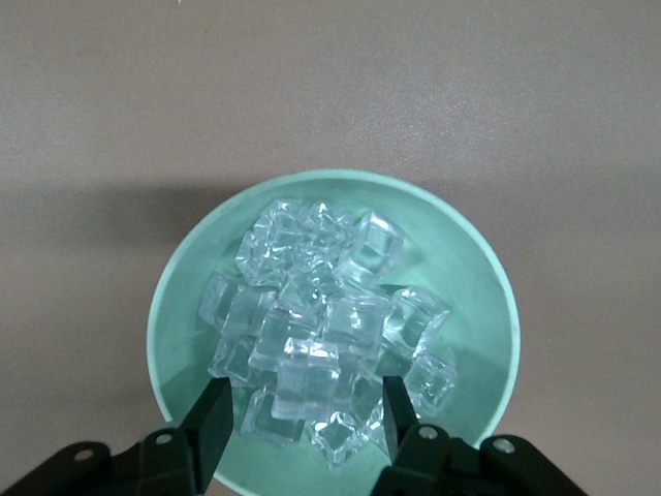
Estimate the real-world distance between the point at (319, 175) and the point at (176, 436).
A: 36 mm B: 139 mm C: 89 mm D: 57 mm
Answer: C
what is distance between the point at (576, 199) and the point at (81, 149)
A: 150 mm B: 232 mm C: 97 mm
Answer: B
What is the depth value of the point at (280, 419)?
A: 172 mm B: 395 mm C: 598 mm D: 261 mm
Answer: A
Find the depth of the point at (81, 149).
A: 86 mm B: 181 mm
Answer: B
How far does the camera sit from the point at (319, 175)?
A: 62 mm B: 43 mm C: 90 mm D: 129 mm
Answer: D
